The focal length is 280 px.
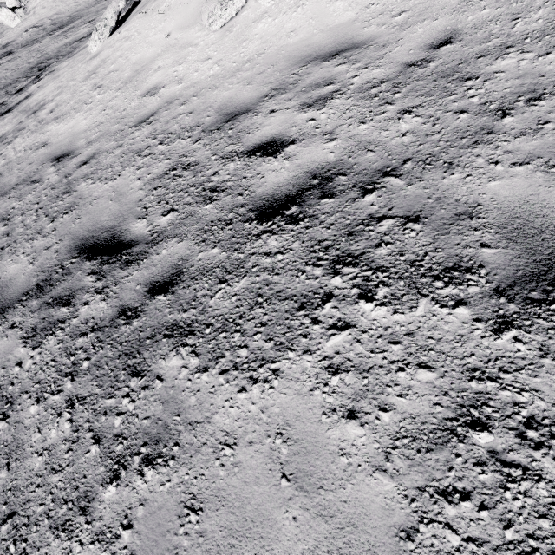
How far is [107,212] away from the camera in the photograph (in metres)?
3.88

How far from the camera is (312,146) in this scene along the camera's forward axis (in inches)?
121

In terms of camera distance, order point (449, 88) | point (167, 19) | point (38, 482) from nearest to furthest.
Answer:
1. point (38, 482)
2. point (449, 88)
3. point (167, 19)

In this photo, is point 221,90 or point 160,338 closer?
point 160,338

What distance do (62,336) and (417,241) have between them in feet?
11.2

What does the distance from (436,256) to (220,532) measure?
2.14 metres

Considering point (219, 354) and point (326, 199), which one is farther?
point (326, 199)

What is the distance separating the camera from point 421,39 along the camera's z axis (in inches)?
132

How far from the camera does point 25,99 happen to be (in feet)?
33.4

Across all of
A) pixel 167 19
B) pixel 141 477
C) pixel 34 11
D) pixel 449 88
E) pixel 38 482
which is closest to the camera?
pixel 141 477

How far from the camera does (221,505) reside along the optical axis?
158cm

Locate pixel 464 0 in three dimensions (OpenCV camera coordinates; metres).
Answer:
(2.32, -3.44, 3.44)

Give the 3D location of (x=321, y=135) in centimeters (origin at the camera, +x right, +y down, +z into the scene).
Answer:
(49, -159, 312)

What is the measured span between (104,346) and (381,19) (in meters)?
5.42

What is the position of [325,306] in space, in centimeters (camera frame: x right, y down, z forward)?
(35, 21, 200)

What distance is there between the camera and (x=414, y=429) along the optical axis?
1490 millimetres

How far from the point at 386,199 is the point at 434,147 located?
2.29 ft

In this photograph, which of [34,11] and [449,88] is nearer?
[449,88]

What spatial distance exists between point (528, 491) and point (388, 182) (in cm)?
216

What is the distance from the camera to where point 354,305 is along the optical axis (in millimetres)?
1937

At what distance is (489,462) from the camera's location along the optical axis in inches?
52.7

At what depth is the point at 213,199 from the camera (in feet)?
10.5

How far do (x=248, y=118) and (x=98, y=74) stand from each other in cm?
621
